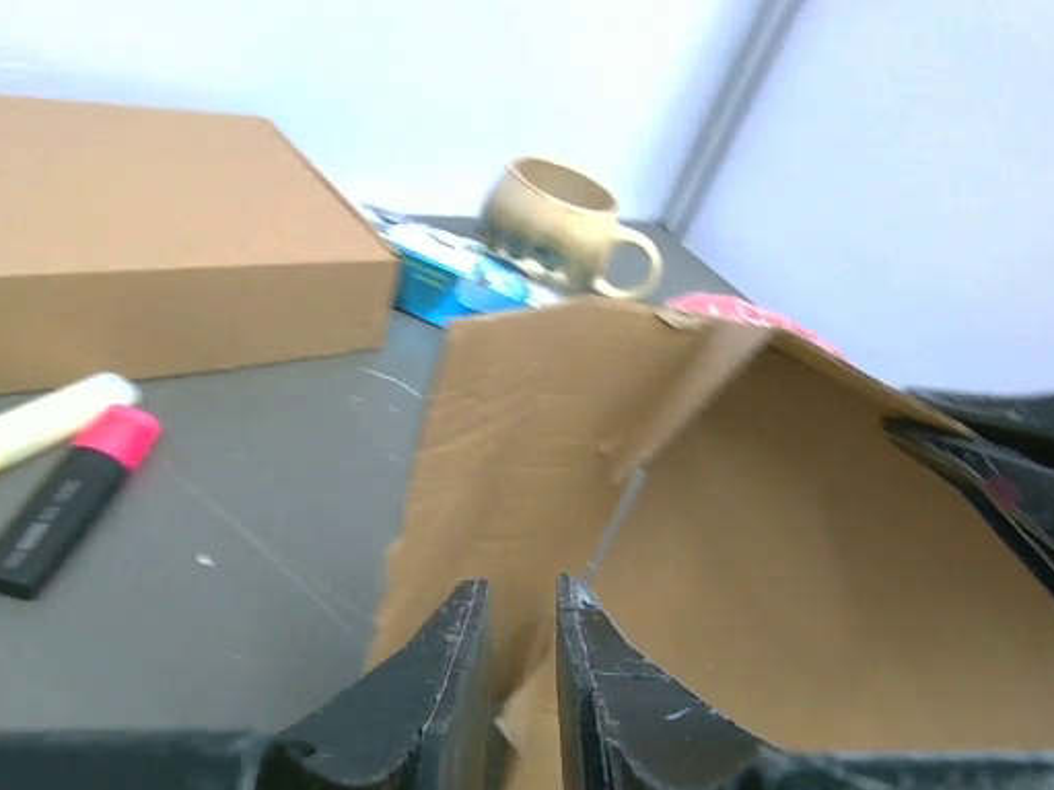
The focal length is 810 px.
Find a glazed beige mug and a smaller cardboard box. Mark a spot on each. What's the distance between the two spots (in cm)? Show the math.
Glazed beige mug: pixel (552, 225), depth ≈ 55.0 cm
Smaller cardboard box: pixel (44, 241), depth ≈ 36.6 cm
Offset across the image ≈ 25.2 cm
Depth offset = 55.0 − 36.6 = 18.4 cm
Total distance = √(offset across the image² + depth offset²) = √(25.2² + 18.4²) = 31.2 cm
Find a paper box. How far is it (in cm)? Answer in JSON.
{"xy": [795, 566], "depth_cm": 30.4}
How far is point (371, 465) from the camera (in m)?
0.42
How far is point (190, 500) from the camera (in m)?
0.36
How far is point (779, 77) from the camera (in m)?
0.78
